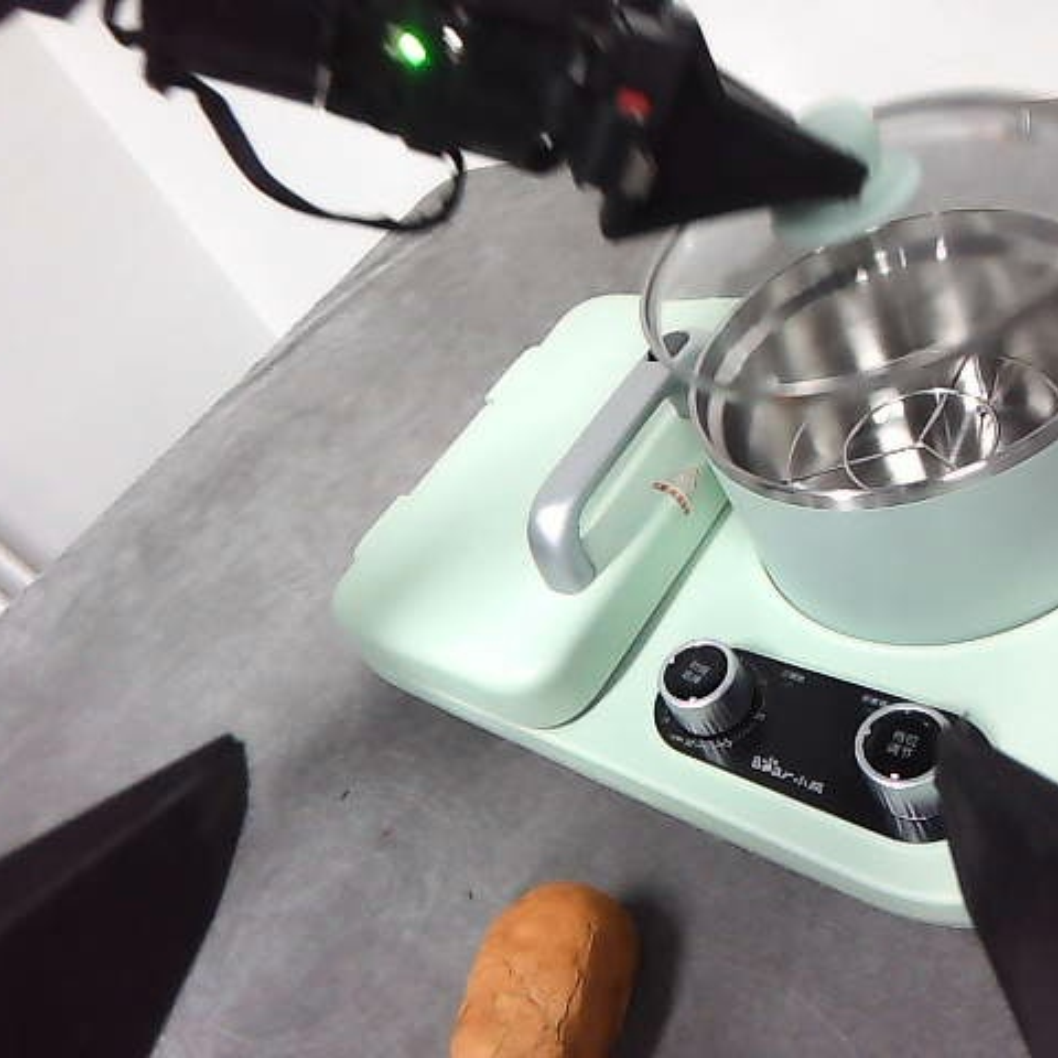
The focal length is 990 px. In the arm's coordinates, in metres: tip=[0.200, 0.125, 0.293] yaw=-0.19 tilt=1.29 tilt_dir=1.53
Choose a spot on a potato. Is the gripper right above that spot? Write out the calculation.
Potato: at (556, 959)
Going straight down, the gripper lands: below the image
Error right in the image ≈ -0.124 m
Error up in the image ≈ 0.105 m
Image right, in the arm's axes = (cos(yaw), sin(yaw)) = (cos(-0.19), sin(-0.19)) = (0.982, -0.189)
Image up, in the arm's axes = (-sin(yaw), cos(yaw)) = (0.189, 0.982)
Move = error right × image right + error up × image up = -0.124 × (0.982, -0.189) + 0.105 × (0.189, 0.982) = (-0.102, 0.127) m
New position = tip + move = (0.200, 0.125) + (-0.102, 0.127) = (0.098, 0.252) m
Length of the move = √((-0.102)² + 0.127²) = 0.163 m
Lined up (within 0.02 m)? 0.163 ≥ 0.02, so no
